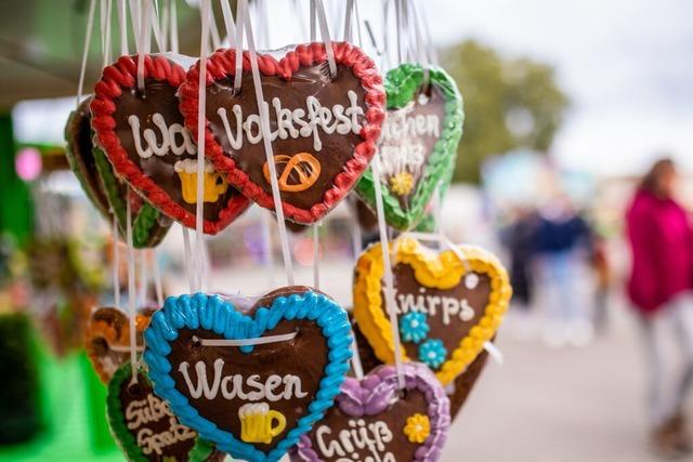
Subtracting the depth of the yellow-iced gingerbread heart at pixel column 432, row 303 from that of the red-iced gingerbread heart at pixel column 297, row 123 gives -15.5 centimeters.
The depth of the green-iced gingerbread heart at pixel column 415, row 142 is 98.6 centimeters.
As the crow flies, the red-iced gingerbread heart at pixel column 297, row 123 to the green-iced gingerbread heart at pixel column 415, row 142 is 15.7 centimeters.
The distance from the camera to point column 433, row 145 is 99.2 centimeters.
